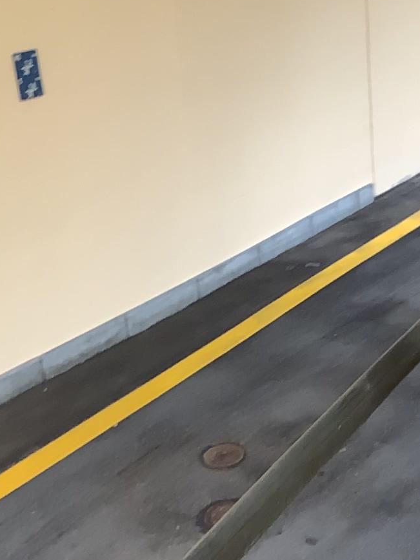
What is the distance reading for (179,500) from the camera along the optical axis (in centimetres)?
438

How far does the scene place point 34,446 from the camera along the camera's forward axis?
16.2 ft

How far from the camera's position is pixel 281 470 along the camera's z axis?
39.8 inches

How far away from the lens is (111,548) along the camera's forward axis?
413cm
